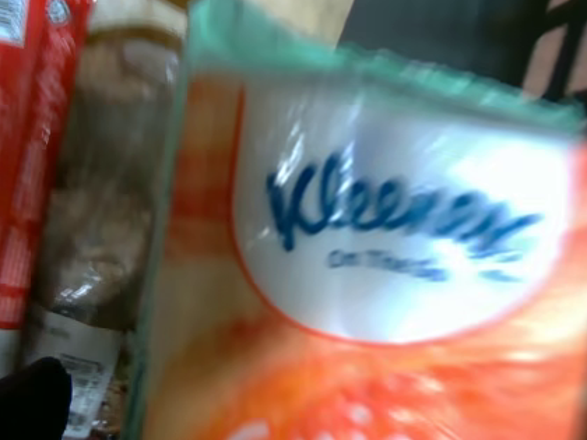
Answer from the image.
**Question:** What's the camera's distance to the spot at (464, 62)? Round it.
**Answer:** ~18 cm

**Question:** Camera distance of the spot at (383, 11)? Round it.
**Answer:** ~18 cm

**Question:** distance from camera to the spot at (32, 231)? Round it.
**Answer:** ~14 cm

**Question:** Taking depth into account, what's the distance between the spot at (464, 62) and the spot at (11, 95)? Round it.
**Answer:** ~16 cm

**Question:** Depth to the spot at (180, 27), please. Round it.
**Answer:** ~15 cm

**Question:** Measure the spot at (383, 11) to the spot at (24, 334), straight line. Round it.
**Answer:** ~17 cm

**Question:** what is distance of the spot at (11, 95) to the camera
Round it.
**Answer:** ~13 cm

